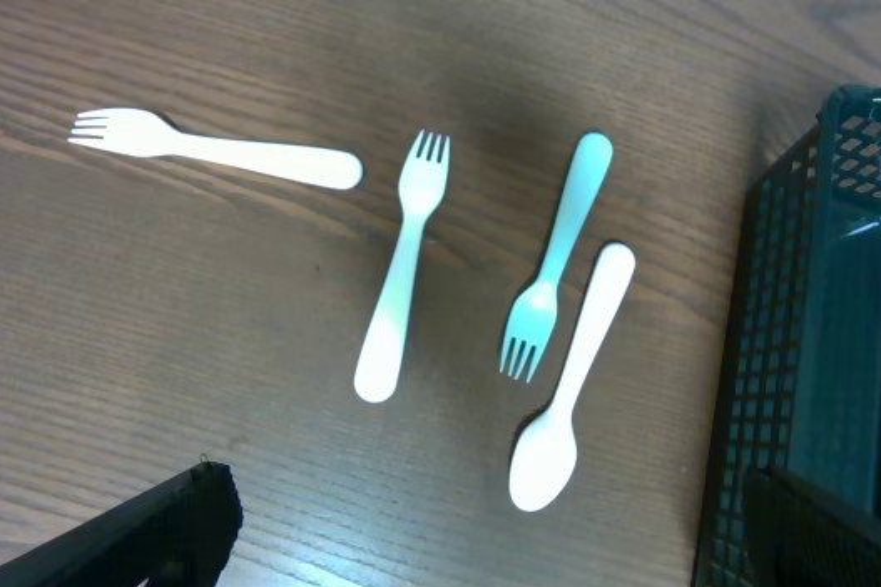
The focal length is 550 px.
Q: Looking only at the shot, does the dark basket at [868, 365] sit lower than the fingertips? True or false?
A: false
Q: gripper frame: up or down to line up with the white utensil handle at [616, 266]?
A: down
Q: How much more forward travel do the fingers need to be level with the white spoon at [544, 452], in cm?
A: 15.7 centimeters
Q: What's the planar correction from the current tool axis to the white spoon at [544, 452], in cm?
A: right by 3.3 centimeters / down by 13.0 centimeters
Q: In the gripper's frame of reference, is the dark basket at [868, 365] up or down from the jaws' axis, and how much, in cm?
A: down by 10.9 centimeters
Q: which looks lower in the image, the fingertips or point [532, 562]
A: point [532, 562]
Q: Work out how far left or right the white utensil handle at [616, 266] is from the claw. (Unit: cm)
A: right by 7.8 centimeters
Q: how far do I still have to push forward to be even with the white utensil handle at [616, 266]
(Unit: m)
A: 0.226 meters
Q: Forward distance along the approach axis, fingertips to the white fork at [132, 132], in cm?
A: 23.8 centimeters
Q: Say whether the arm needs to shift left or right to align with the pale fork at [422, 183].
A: left
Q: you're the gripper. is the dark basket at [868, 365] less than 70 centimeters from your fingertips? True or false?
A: true
